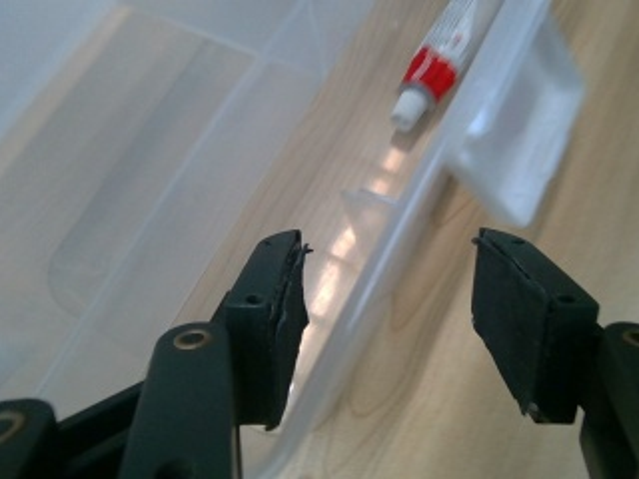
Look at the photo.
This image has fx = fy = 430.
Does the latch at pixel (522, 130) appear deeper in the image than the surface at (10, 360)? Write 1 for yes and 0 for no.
0
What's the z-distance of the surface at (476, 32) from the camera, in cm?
22.7
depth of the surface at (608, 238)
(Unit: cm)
20.1
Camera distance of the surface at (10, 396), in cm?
22.6
